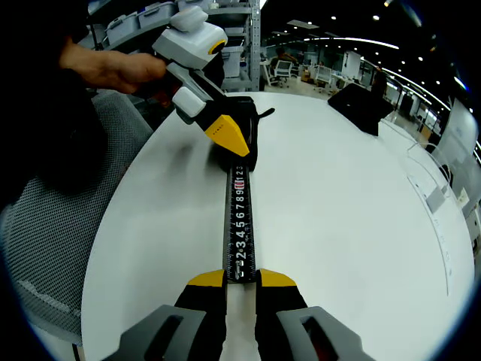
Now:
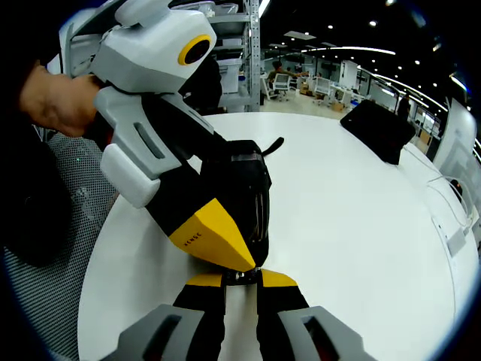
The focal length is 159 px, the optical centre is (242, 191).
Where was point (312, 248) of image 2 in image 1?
[289, 167]
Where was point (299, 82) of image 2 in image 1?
[301, 69]
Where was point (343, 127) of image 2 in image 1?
[330, 105]
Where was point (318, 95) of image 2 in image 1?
[319, 83]
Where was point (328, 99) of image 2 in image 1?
[328, 87]
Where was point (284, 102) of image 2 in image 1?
[285, 88]
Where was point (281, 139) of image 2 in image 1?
[272, 109]
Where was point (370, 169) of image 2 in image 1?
[347, 134]
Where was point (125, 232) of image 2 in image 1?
[152, 163]
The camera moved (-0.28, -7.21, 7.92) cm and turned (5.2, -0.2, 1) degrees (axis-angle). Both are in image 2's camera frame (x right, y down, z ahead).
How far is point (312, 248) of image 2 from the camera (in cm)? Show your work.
Match in image 1: (289, 167)
Lens distortion: too large to triangulate
Estimated depth ≈ 14.2 cm
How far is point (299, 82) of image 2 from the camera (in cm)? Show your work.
Match in image 1: (301, 69)
Lens distortion: too large to triangulate
Estimated depth ≈ 397.2 cm
